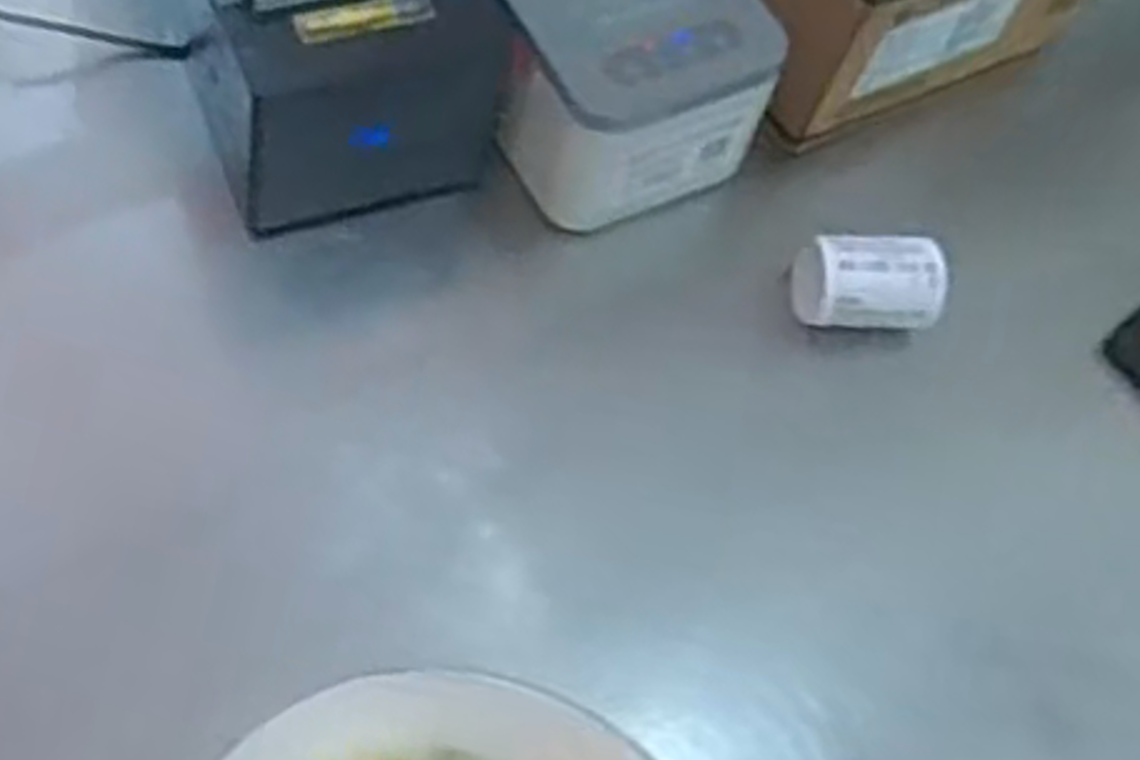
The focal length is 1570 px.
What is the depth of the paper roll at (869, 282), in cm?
71.7
